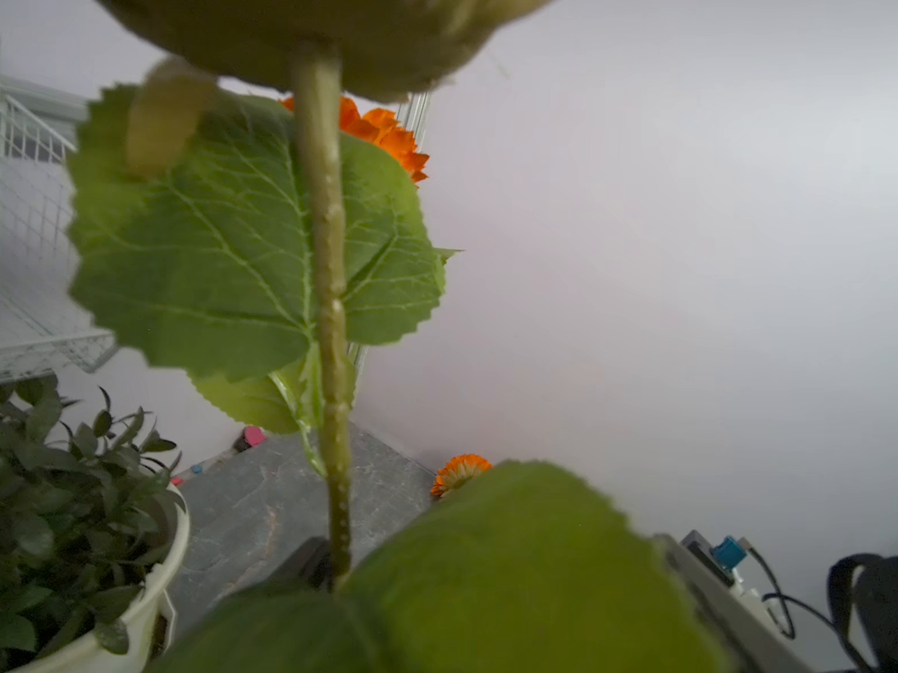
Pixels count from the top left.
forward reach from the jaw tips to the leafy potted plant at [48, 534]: 0.080 m
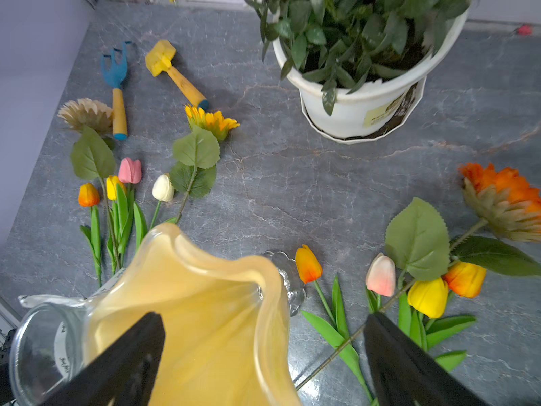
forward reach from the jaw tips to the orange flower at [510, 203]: 0.134 m
